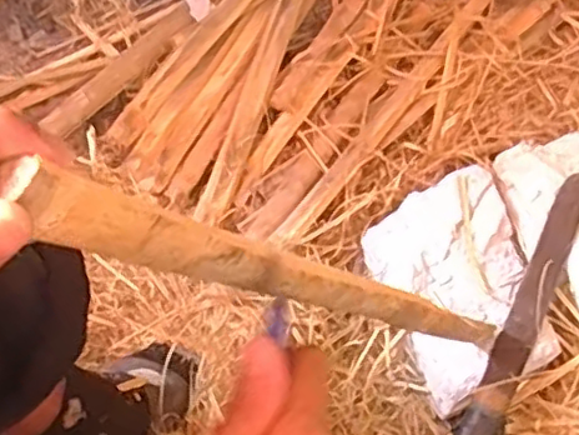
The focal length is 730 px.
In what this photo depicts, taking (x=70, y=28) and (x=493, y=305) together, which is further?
(x=70, y=28)

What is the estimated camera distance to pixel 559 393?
2.168ft

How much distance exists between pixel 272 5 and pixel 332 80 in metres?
0.126

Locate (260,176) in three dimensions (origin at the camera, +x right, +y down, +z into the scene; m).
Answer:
(-0.032, -0.044, 0.799)

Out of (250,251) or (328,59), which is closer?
(250,251)

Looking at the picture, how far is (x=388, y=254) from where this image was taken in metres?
0.705

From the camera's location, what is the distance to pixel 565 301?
2.251ft

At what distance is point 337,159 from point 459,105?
16.8 centimetres

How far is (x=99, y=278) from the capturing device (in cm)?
75.7

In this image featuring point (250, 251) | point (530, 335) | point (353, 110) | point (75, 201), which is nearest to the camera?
point (75, 201)

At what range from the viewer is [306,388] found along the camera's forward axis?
0.293 meters

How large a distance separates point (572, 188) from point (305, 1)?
15.50 inches

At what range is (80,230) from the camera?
22.6cm

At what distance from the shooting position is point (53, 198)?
210 mm

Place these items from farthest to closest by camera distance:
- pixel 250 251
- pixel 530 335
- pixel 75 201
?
pixel 530 335 → pixel 250 251 → pixel 75 201

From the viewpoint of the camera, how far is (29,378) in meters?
0.456

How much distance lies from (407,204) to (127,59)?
375 mm

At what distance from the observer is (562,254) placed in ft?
2.193

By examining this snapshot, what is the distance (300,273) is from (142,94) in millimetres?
566

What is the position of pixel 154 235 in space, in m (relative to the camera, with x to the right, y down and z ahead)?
(-0.045, 0.006, 0.247)

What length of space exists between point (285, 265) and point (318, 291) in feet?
0.135

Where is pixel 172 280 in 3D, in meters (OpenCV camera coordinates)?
(-0.122, 0.066, 0.773)

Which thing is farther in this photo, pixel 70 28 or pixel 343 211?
pixel 70 28
